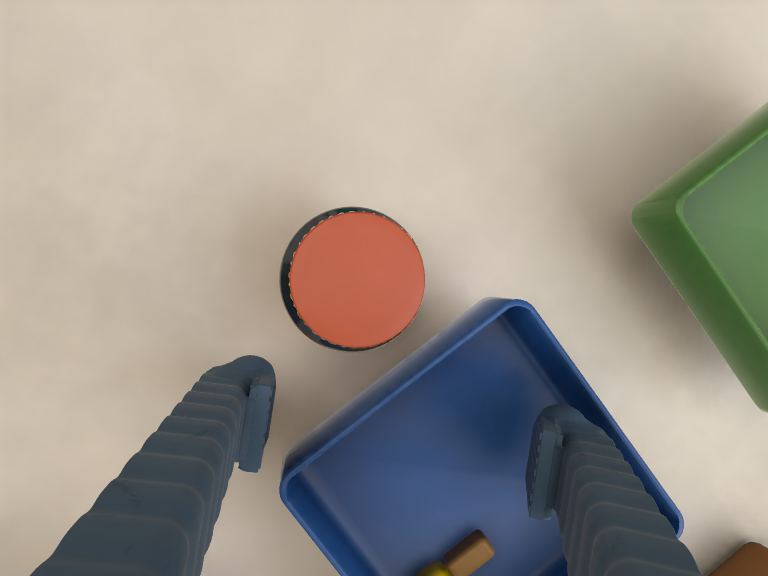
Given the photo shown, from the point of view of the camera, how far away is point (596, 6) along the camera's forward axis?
37.6cm

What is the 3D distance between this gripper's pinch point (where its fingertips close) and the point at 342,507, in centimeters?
5.4

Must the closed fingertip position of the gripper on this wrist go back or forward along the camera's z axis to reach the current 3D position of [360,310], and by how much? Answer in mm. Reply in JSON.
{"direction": "back", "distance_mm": 25}

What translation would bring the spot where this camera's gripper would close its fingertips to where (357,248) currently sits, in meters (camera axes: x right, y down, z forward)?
(-0.019, -0.085, -0.026)

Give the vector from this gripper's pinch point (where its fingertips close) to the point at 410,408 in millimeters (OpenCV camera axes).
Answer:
(6, -7, 21)

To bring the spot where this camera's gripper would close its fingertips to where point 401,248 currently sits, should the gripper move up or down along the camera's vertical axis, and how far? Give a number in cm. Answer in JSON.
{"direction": "up", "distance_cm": 8.5}

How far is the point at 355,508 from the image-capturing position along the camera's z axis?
31.3cm

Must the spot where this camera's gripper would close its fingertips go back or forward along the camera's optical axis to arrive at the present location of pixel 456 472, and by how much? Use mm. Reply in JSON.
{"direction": "forward", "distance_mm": 25}

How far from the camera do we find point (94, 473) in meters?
0.343

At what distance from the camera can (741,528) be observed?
15.51 inches

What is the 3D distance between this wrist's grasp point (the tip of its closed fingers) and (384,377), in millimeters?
27

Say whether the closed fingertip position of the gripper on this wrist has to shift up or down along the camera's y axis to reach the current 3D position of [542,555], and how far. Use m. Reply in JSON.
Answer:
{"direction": "down", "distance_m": 0.072}

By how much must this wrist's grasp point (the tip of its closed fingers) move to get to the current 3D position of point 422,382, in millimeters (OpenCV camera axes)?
(12, -20, 22)

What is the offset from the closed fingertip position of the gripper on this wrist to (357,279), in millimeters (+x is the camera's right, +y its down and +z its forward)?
(-19, -72, -26)

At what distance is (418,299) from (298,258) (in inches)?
2.17

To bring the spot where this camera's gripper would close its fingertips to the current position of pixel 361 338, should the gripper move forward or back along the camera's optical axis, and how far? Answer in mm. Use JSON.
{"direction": "back", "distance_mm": 25}

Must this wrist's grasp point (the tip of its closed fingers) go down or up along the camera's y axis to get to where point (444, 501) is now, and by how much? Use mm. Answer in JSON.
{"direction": "down", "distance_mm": 42}

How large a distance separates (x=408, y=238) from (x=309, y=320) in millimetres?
56

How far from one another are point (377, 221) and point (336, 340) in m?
0.055

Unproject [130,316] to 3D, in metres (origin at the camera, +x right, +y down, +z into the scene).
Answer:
(-0.140, 0.016, 0.344)
